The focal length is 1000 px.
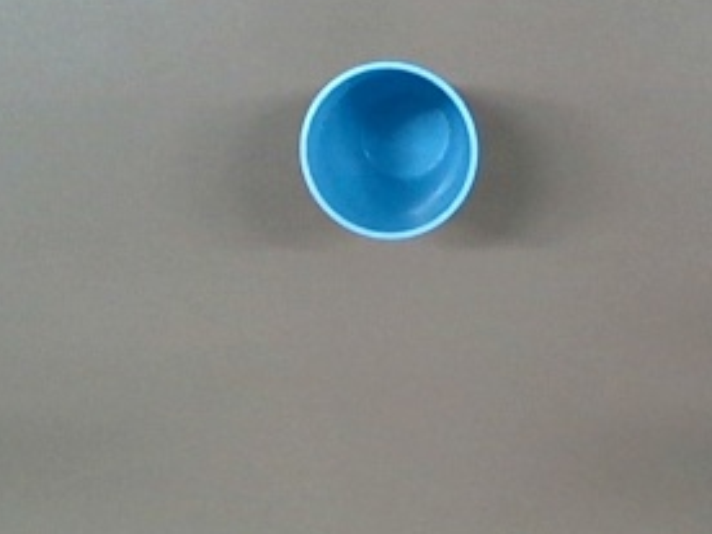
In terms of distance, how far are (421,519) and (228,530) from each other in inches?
4.53

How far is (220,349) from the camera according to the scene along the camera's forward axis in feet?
1.914

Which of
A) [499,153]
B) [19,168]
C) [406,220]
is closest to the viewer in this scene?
[406,220]

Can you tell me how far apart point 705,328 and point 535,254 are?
0.106 m

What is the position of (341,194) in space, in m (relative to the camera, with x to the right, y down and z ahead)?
(-0.006, -0.034, 0.481)

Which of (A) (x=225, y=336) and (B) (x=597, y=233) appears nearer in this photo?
(B) (x=597, y=233)

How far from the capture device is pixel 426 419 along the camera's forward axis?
57.7 cm

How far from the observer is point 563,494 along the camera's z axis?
576mm

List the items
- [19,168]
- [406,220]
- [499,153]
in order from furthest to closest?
[19,168]
[499,153]
[406,220]

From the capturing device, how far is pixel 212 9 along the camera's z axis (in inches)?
21.45

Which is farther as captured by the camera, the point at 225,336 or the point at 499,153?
the point at 225,336

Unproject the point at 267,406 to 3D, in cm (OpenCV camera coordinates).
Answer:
(-5.0, 8.0, 58.7)

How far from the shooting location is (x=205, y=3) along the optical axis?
0.545 m

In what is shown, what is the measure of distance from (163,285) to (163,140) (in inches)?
3.20

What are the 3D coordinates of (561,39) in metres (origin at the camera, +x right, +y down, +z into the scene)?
(0.110, -0.122, 0.524)

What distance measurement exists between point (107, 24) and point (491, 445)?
31.5cm

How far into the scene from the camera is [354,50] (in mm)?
540

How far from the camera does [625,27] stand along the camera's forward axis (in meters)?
0.518

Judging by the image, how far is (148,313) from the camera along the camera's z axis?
58.4cm

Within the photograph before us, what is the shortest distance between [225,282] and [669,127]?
0.855 ft

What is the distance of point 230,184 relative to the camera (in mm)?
563

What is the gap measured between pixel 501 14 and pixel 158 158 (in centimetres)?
20.3

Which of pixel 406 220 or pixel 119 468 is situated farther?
pixel 119 468
